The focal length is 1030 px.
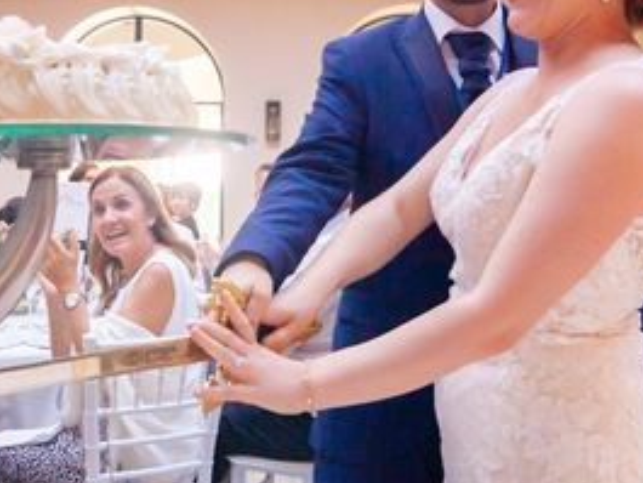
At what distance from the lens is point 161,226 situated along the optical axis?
360 centimetres

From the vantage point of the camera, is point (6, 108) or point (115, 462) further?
point (115, 462)

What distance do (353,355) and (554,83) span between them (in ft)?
1.73

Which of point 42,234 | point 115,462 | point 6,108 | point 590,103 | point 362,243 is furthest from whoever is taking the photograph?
point 115,462

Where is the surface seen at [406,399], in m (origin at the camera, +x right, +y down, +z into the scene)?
(0.15, 0.28, 1.83)

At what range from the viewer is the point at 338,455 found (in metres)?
1.86

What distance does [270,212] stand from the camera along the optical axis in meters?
1.77

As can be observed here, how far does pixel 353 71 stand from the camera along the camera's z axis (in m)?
1.91

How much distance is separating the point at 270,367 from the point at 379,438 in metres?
0.61

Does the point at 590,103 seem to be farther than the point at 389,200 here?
No

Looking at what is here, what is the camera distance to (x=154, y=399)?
3165 mm

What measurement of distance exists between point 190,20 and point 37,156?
9.65m

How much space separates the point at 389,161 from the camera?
6.28ft

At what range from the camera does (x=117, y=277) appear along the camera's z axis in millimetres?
4155

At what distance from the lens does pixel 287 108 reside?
10.2 meters

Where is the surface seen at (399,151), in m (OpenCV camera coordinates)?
(0.14, -0.16, 1.91)

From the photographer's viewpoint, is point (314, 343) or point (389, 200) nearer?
point (389, 200)

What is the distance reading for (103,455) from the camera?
315 cm

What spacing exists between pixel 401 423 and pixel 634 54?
0.75 metres

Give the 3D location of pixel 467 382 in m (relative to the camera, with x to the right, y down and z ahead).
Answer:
(0.22, 0.21, 1.61)

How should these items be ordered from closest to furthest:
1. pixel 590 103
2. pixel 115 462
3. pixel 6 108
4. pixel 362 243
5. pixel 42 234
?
pixel 6 108 → pixel 42 234 → pixel 590 103 → pixel 362 243 → pixel 115 462

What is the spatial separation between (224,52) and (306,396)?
362 inches

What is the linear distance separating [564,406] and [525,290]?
0.32 meters
